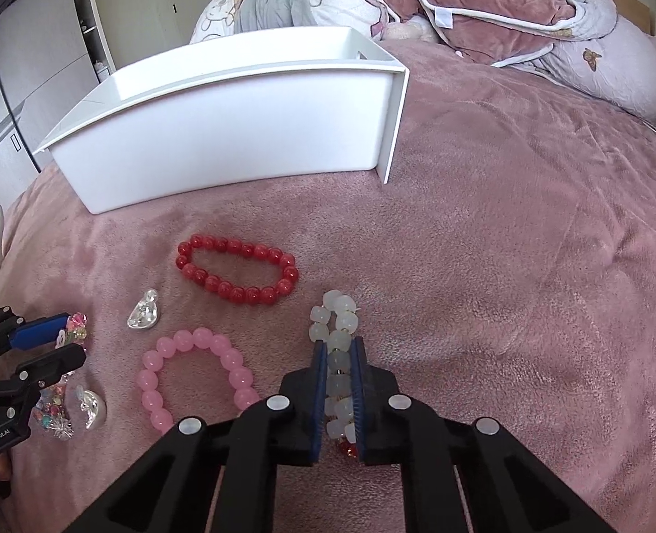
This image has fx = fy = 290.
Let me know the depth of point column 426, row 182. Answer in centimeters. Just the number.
21
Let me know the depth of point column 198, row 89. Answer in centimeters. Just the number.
14
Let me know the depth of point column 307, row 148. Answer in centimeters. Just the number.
20
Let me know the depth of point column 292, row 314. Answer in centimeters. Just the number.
15
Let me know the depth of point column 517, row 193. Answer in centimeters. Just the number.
19
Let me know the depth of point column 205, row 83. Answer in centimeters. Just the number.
13
